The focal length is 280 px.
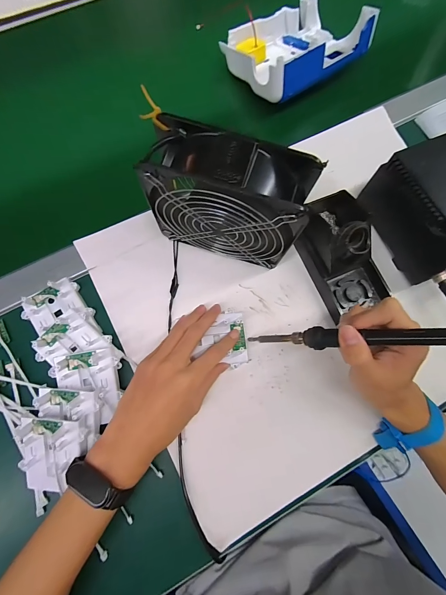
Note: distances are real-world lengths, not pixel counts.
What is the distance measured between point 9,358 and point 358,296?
1.392 ft

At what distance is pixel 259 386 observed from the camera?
12.90 inches

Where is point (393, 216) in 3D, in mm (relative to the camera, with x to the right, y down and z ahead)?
(209, -99, 341)

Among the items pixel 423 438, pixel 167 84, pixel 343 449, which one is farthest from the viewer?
pixel 167 84

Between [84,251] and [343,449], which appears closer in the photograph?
[343,449]

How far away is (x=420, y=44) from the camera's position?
95.3cm

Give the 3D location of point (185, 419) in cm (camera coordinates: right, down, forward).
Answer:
(-3.8, 12.2, 27.9)

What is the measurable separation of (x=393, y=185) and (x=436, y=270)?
0.110 metres

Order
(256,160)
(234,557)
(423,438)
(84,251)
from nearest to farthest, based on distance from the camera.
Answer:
(256,160) → (423,438) → (84,251) → (234,557)

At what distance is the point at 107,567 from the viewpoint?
0.276 metres

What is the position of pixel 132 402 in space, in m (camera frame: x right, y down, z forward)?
(-0.088, 0.101, 0.269)

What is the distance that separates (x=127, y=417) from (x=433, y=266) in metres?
0.368

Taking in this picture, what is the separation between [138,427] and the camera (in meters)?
0.257

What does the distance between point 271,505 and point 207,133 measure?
14.40 inches

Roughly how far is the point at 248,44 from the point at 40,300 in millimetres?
457

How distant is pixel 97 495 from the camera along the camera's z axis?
23.3 cm

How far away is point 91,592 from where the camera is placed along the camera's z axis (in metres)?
0.266

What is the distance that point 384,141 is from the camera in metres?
0.386

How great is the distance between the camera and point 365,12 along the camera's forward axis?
380 millimetres

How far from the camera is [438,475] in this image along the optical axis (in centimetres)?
30.6

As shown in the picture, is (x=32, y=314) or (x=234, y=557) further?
(x=234, y=557)

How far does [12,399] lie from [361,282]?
434 millimetres

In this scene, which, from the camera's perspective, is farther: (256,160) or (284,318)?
(284,318)
